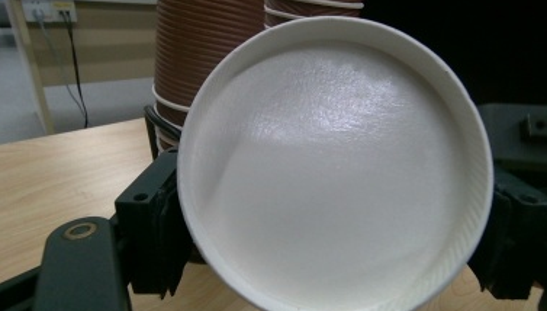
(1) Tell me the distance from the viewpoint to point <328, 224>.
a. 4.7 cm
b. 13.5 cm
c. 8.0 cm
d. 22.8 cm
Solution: c
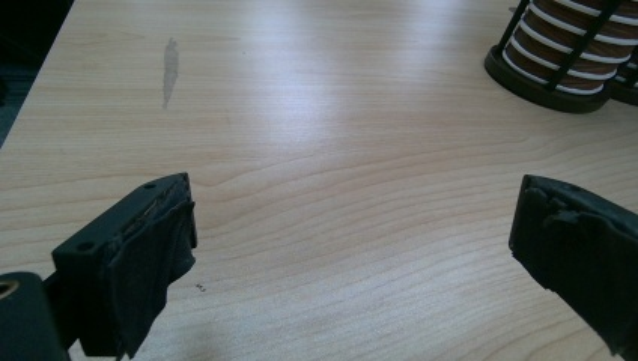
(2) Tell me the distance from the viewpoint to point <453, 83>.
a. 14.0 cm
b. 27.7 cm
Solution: b
